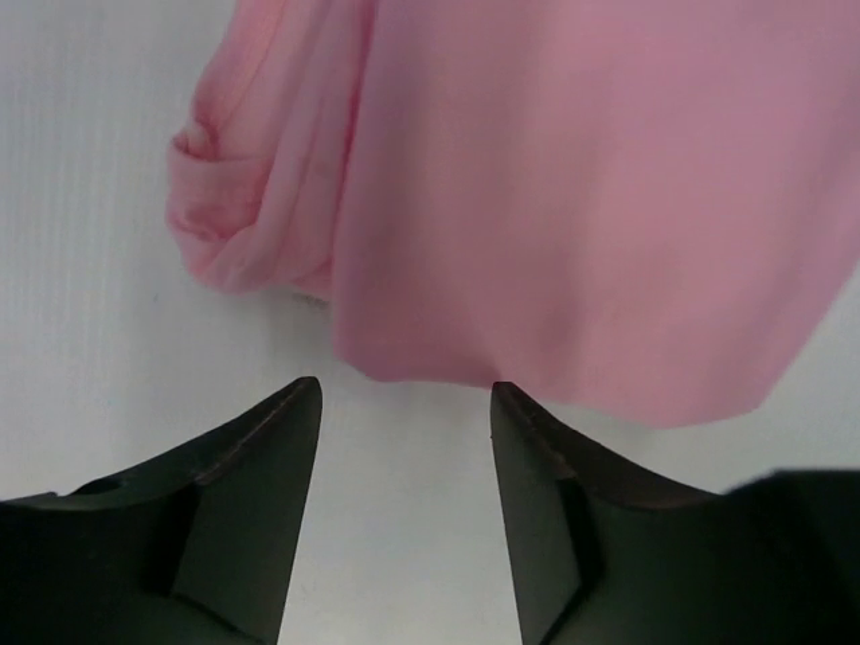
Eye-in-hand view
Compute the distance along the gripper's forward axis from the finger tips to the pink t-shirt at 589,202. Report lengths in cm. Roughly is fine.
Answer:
5 cm
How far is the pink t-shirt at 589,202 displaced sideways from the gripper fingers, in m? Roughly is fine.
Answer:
right: 0.06 m
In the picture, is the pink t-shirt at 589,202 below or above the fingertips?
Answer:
above
